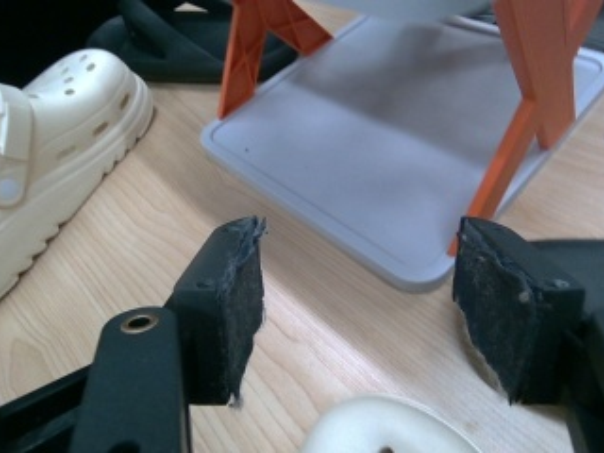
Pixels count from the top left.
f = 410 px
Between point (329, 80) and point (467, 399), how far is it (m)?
0.28

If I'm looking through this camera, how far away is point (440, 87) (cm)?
33

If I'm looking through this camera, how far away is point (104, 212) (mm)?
342

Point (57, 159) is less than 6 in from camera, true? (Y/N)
N.

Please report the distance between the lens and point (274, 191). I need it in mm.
301

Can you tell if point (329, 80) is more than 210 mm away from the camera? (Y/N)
Y.

